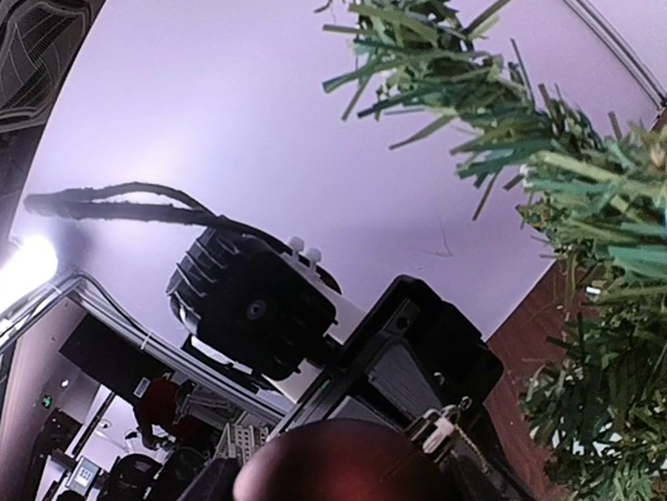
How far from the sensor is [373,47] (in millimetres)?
76

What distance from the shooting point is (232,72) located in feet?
2.163

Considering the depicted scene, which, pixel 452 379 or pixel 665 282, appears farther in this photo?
pixel 452 379

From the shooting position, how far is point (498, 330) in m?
0.748

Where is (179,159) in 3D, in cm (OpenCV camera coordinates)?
(-26.9, -16.0, 71.1)

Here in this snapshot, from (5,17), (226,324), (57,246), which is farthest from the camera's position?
(5,17)

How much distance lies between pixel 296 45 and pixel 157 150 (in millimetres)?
300

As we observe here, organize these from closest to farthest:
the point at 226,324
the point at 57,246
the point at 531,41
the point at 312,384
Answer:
the point at 226,324, the point at 312,384, the point at 531,41, the point at 57,246

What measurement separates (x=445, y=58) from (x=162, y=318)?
2.791 ft

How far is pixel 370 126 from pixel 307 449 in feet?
2.208

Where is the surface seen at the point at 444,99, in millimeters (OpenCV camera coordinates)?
(20, -27, 73)

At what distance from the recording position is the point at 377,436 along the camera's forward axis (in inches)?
2.93

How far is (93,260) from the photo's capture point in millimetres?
778

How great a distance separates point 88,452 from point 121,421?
1.418 ft

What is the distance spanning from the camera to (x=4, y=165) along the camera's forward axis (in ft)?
7.227

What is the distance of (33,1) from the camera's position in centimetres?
152.7

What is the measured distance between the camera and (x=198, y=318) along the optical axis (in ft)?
0.396

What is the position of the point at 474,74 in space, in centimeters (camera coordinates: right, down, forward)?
(2.5, -3.2, 7.0)

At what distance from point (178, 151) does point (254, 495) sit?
720mm

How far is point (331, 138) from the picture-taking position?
2.305ft

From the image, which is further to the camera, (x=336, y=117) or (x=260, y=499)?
(x=336, y=117)

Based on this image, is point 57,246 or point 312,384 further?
point 57,246

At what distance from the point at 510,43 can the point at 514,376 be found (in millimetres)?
566
